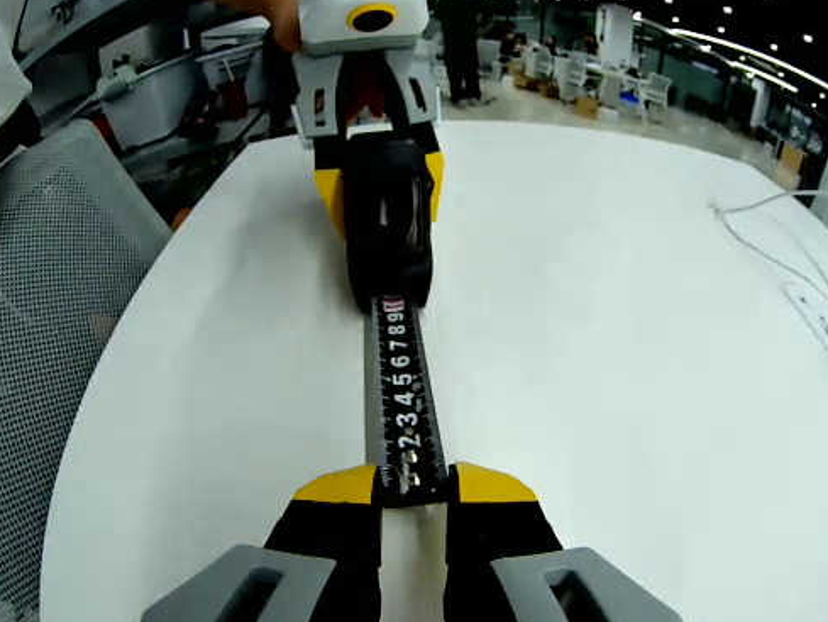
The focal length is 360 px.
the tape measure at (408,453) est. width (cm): 2.2
